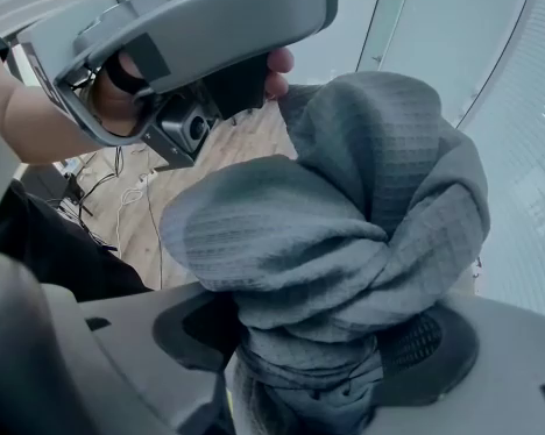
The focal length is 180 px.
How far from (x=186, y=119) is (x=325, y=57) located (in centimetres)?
256.0

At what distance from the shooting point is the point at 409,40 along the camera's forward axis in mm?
549

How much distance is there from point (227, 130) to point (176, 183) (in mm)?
863

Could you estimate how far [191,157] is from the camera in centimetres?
13.5

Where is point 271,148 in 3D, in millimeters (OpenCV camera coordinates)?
(-22, -728, 1787)

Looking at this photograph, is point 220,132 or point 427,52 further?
point 220,132

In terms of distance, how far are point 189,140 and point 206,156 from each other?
1.795m

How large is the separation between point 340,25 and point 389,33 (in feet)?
2.990

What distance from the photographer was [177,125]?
0.103 metres

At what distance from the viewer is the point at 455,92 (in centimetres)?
35.3

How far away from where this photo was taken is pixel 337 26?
4.083ft

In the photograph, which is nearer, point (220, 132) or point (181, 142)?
point (181, 142)

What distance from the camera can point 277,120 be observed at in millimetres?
2055

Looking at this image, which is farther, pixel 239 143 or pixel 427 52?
pixel 239 143

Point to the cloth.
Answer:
[342,202]

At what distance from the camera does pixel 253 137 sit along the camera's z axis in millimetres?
1865

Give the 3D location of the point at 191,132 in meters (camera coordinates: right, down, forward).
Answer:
(-0.063, -0.061, 0.120)

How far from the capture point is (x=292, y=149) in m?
1.792
